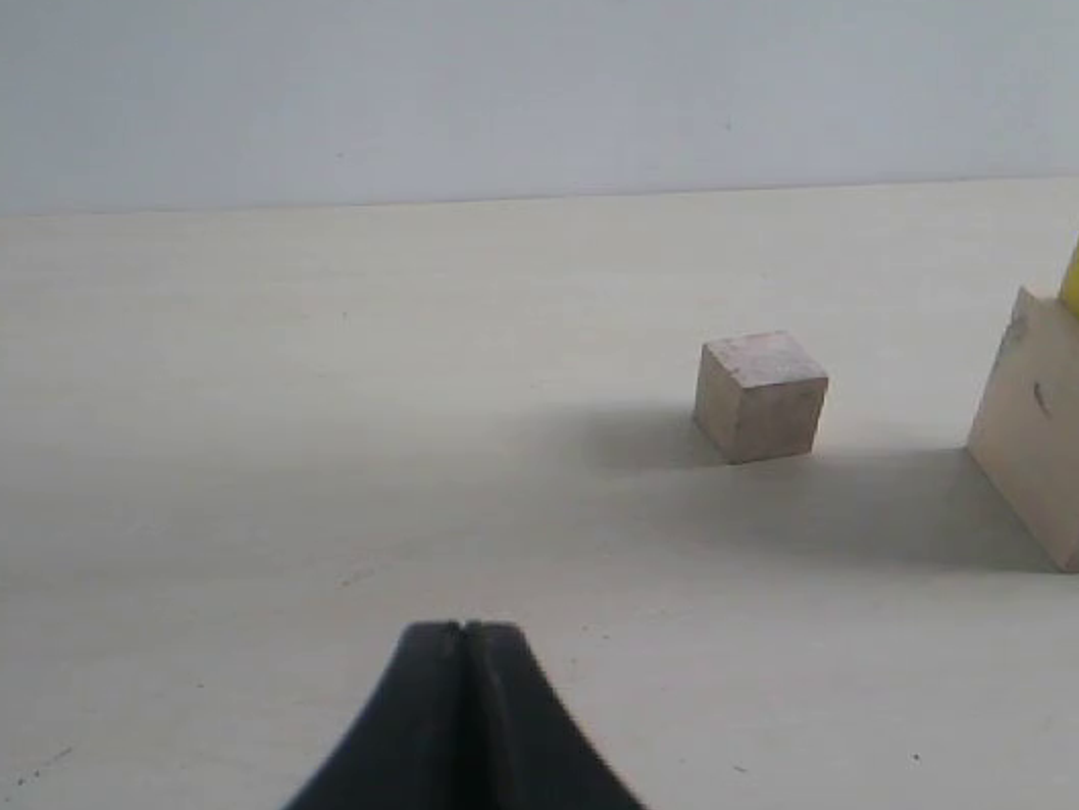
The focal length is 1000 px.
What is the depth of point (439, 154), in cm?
65.0
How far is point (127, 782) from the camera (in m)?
0.311
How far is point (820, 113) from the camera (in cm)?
65.5
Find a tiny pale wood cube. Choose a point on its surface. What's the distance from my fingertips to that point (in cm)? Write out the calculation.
Where the fingertips would meet: at (475, 697), depth ≈ 12.0 cm
Tiny pale wood cube: at (761, 388), depth ≈ 41.6 cm
Ahead = object depth - fingertip depth = 41.6 - 12.0 = 29.6 cm
Right of the fingertips ≈ 12.2 cm
Down from the fingertips ≈ -4.9 cm
Total distance = sqrt(ahead^2 + right^2 + down^2) = sqrt(29.6^2 + 12.2^2 + (-4.9)^2) = 32.4 cm
